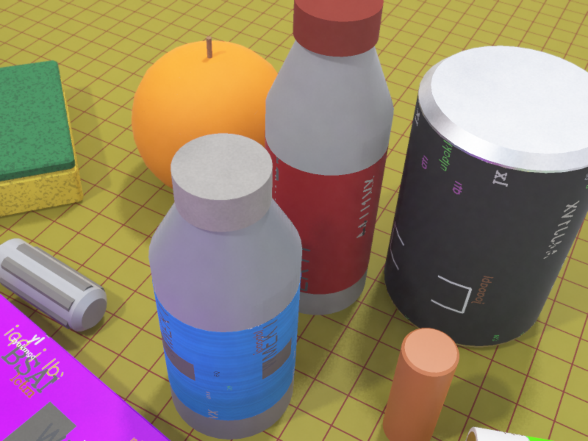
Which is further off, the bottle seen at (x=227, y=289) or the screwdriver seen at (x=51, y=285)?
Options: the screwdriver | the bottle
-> the screwdriver
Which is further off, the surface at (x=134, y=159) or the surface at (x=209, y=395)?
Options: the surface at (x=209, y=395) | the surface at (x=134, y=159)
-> the surface at (x=134, y=159)
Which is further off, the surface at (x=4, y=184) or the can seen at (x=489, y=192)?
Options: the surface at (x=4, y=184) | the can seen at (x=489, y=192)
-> the surface at (x=4, y=184)
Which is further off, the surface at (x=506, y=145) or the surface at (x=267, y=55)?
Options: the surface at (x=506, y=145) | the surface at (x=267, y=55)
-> the surface at (x=267, y=55)
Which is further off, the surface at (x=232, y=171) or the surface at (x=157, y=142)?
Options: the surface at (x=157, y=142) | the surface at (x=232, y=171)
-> the surface at (x=157, y=142)
